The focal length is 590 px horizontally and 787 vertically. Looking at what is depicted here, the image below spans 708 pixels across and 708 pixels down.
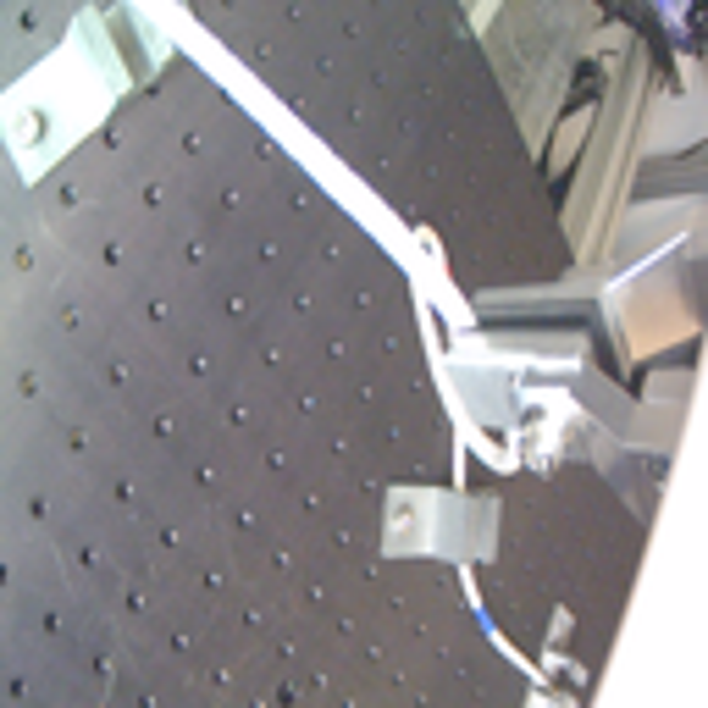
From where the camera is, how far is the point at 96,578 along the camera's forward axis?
0.213m

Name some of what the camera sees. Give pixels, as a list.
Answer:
- cord (290, 146)

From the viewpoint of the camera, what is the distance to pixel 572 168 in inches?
24.23

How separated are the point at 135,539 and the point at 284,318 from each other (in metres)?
0.098

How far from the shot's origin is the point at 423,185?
31.4 cm

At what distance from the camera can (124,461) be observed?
0.722 ft

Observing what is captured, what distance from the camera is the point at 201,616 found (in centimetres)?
24.0

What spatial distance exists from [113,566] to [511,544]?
254 mm

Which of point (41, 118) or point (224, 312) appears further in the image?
point (224, 312)

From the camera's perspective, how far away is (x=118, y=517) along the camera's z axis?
21.8 centimetres

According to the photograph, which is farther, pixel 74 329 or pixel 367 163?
pixel 367 163

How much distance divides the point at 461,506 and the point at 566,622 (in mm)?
180

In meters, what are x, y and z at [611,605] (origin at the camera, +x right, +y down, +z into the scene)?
(0.227, 0.161, 0.465)

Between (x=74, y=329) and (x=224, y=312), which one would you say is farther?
(x=224, y=312)

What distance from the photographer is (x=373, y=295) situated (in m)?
0.295

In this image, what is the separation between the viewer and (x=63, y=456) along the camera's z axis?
20.5 centimetres

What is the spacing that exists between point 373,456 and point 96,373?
14.2 centimetres

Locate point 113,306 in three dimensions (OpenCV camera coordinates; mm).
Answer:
(-92, -15, 217)
